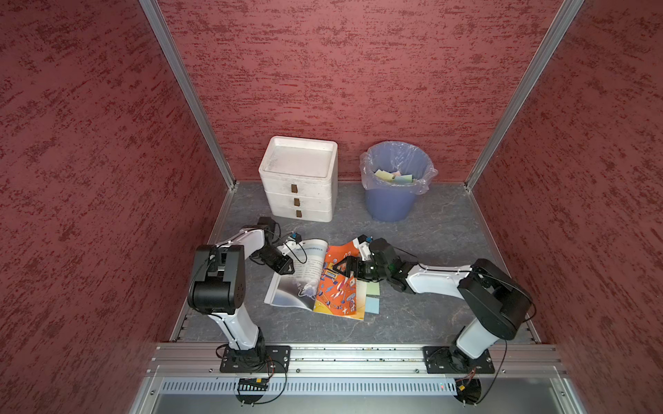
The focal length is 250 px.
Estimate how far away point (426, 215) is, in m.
1.114
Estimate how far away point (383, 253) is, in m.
0.695
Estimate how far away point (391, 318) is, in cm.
83.5
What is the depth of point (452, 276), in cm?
53.3
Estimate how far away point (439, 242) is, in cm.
102.8
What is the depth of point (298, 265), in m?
0.929
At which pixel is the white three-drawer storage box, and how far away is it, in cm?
(300, 181), 90.8 cm
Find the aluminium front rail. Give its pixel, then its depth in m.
(315, 361), 0.766 m
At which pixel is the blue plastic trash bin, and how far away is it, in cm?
(393, 185), 84.5 cm
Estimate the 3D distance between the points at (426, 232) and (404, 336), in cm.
42.8
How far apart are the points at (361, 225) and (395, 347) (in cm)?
47.0
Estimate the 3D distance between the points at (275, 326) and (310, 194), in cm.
46.9
